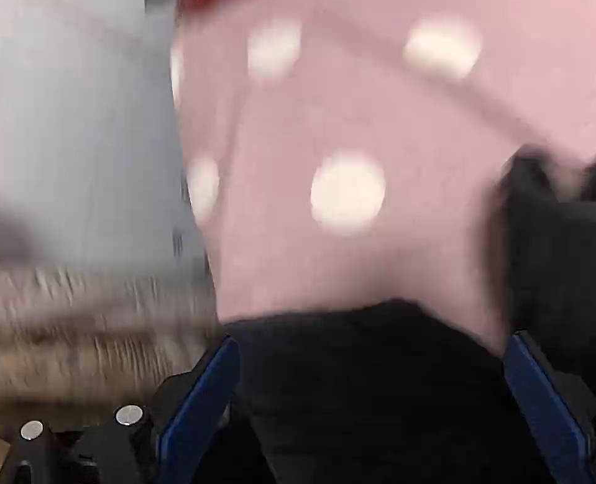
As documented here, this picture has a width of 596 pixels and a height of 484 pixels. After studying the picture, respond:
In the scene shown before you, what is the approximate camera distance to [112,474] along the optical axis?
0.195ft

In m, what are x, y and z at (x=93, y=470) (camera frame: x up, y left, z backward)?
(-0.047, 0.046, -0.063)

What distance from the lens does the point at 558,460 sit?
63 mm

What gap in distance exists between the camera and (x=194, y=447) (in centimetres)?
8.3

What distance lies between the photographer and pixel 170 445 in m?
0.074

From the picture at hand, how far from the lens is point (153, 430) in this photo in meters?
0.077

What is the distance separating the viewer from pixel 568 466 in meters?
0.057

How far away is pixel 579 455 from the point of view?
0.054 meters

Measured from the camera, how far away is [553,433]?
6.8 centimetres

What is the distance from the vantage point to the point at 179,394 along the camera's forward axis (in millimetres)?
88
